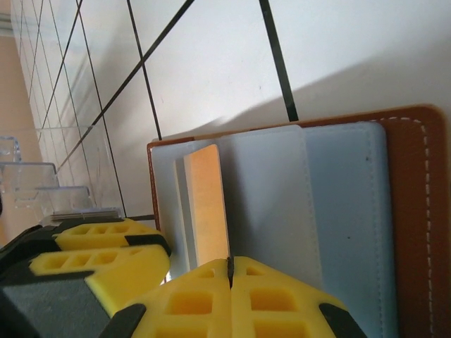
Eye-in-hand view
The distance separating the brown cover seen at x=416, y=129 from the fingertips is 6.8 centimetres.
